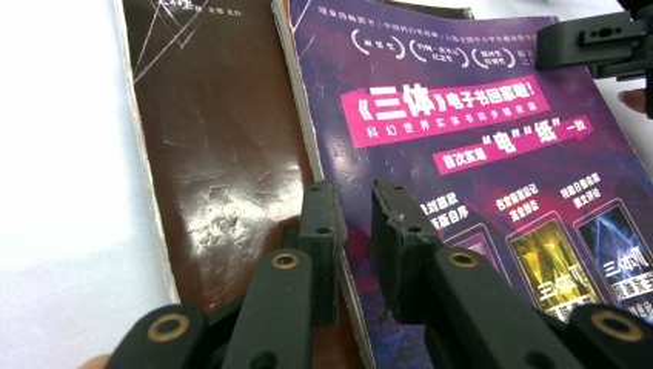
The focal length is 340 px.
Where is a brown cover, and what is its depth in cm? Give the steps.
Position in the image: (214, 168)
Opposite edges: (149, 160), (299, 128)
Size in pixels = √((299 - 149)² + (160 - 128)²) = 153 px
True size ≈ 4.9 cm
Distance = focal length · true size / size in pixels = 340 · 4.9 / 153 = 10.9 cm
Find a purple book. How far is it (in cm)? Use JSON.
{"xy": [493, 154], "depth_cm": 15.3}
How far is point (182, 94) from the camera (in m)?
0.114
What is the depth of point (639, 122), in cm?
26.7
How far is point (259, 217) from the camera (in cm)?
10.8
